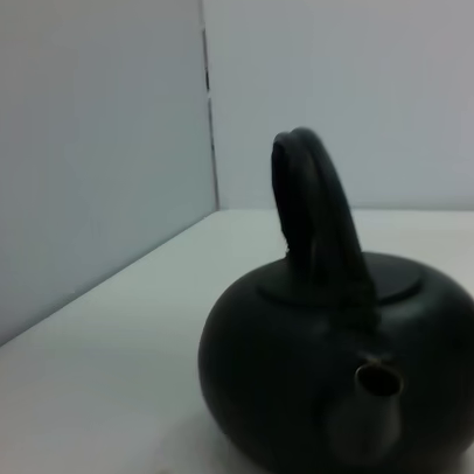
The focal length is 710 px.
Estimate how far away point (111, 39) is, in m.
0.611
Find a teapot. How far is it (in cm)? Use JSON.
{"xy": [430, 381], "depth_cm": 28.0}
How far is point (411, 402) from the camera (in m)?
0.278
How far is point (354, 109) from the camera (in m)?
0.722
